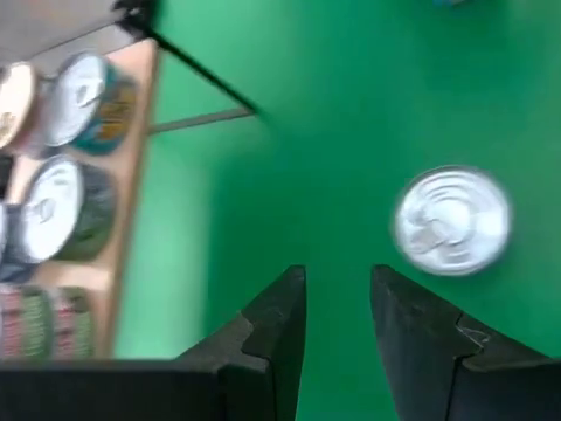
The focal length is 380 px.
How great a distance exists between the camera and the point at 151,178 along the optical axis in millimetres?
531

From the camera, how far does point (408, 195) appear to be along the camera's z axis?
0.993 feet

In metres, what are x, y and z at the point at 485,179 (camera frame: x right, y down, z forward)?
(0.153, -0.023, 0.272)

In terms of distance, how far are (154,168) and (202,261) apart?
0.164 m

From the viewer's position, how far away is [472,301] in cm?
28.7

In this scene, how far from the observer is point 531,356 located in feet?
0.183

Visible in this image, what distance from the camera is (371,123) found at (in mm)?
368

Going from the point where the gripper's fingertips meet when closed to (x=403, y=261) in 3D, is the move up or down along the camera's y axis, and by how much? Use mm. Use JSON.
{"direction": "down", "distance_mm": 24}

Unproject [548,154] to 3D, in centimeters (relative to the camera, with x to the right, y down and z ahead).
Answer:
(20.8, -4.3, 27.9)

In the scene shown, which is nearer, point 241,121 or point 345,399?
point 345,399

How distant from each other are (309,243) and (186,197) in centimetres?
19.0

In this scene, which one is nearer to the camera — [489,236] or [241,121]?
[489,236]

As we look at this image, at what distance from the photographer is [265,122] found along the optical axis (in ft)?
1.448

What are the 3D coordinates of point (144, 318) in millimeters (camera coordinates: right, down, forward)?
(-169, 135, 480)

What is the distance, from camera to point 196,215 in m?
0.469

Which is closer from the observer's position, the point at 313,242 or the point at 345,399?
the point at 345,399

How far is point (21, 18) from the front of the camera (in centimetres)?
306.4

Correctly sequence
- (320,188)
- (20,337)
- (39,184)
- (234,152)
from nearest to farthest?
(20,337) < (39,184) < (320,188) < (234,152)

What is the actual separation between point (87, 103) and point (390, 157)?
26.2 centimetres

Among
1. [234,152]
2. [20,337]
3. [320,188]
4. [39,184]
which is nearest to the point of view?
[20,337]

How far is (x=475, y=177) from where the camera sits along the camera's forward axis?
0.276m

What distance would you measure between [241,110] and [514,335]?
36.5cm

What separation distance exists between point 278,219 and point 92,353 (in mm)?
205

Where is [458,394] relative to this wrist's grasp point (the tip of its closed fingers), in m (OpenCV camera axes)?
(0.010, 0.008, -0.053)

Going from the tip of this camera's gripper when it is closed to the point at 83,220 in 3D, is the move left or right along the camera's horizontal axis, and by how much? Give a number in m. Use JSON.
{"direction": "left", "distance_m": 0.161}

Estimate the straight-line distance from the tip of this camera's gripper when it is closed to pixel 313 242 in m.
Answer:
0.267

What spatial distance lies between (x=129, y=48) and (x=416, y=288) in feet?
1.163
